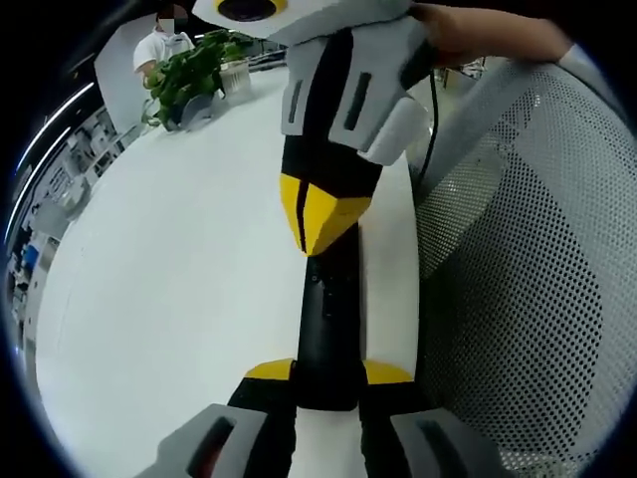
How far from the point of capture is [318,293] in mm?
142

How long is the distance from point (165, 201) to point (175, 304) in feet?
0.569

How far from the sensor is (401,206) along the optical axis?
0.192 m

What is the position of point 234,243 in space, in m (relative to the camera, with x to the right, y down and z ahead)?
(-0.089, -0.010, 0.182)

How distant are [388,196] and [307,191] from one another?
114 mm

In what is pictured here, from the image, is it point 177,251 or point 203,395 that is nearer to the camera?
point 203,395

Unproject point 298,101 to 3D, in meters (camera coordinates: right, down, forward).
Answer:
(-0.018, -0.087, 0.095)

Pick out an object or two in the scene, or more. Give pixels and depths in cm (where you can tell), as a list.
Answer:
- grey mesh chair [528,269]
- black remote control [328,334]: 12.6 cm
- white table [169,279]: 16.5 cm
- green potted plant [189,75]

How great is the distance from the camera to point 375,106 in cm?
6.4

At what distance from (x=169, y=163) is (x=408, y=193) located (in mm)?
420

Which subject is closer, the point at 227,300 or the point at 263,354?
the point at 263,354

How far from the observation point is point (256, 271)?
0.544ft

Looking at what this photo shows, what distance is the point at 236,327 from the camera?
0.466 ft

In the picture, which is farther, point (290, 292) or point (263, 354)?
point (290, 292)

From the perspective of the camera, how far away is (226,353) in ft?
0.431

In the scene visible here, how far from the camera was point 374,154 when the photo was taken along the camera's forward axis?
0.076 metres

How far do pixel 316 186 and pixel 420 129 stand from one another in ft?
0.187

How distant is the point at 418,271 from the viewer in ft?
0.519
